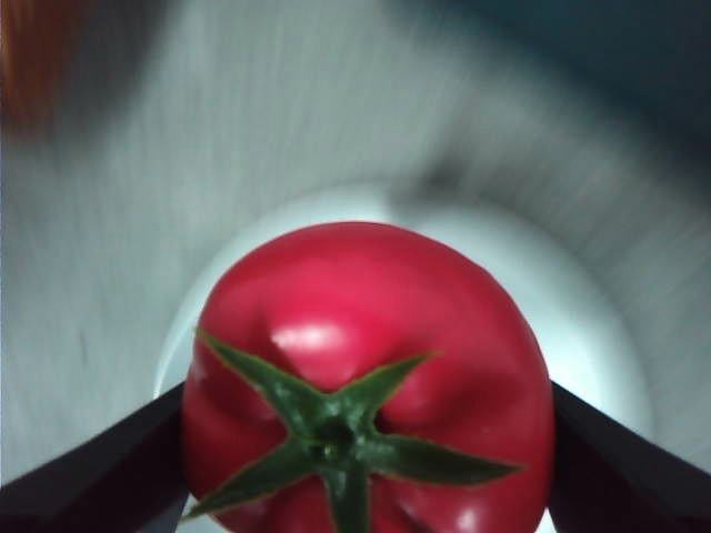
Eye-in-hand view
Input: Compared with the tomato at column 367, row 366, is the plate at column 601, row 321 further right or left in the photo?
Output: right
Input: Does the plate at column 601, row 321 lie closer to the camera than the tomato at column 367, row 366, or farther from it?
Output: farther
